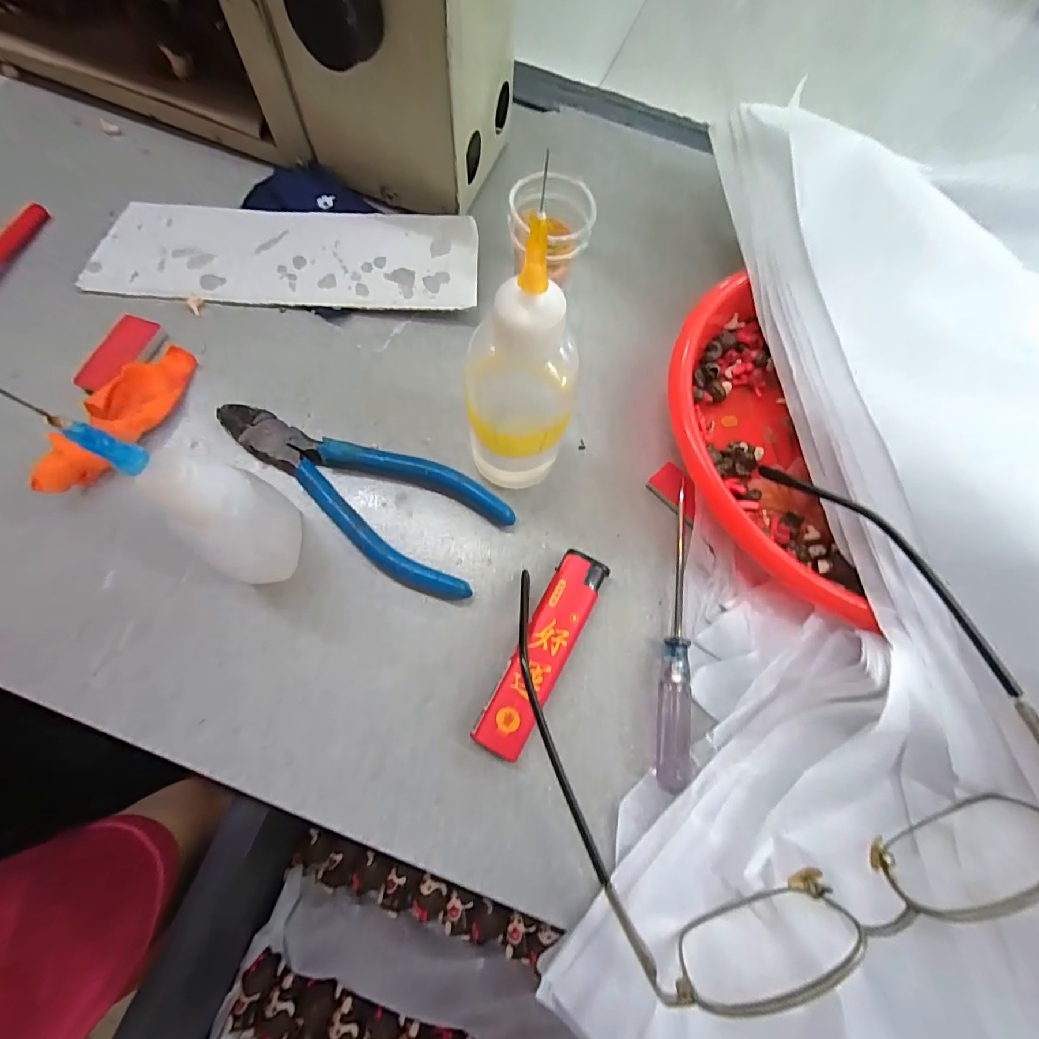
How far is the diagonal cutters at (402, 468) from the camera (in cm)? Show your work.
Opposite edges: (216, 411), (515, 520)
True span across the view ~ 13.3 cm
Span in pixels = sqrt((515 - 216)**2 + (520 - 411)**2) = 318 px
Focal length ~ 440 px
Distance from the camera = focal length * true span / span in pixels = 440 * 13.3 / 318 = 18.4 cm
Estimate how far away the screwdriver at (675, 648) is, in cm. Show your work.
Opposite edges: (679, 490), (679, 794)
True span across the view ~ 12.0 cm
Span in pixels = 794 - 490 = 304 px
Distance from the camera = focal length * true span / span in pixels = 440 * 12.0 / 304 = 17.4 cm
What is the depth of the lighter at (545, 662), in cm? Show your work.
Opposite edges: (590, 557), (490, 753)
True span across the view ~ 8.4 cm
Span in pixels = sqrt((590 - 490)**2 + (753 - 557)**2) = 220 px
Distance from the camera = focal length * true span / span in pixels = 440 * 8.4 / 220 = 16.8 cm
